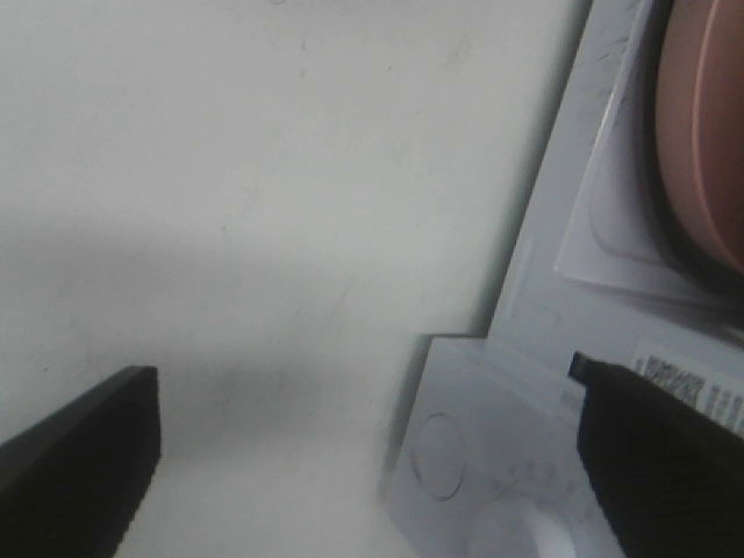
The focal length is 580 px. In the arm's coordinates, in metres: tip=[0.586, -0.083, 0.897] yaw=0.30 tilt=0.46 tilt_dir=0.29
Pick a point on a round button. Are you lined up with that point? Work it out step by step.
Round button: at (440, 448)
Spot straight below the gripper: (208, 218)
Offset right in the image ~ 0.084 m
Offset up in the image ~ -0.108 m
Image right, in the arm's axes = (cos(yaw), sin(yaw)) = (cos(0.30), sin(0.30)) = (0.955, 0.296)
Image up, in the arm's axes = (-sin(yaw), cos(yaw)) = (-0.296, 0.955)
Move = offset right * image right + offset up * image up = 0.084 * (0.955, 0.296) + (-0.108) * (-0.296, 0.955) = (0.112, -0.078) m
Target = tip + move = (0.586, -0.083) + (0.112, -0.078) = (0.698, -0.161) m
Distance to move = sqrt(0.112**2 + (-0.078)**2) = 0.136 m
Lined up (within 0.02 m)? 0.136 >= 0.02, so no
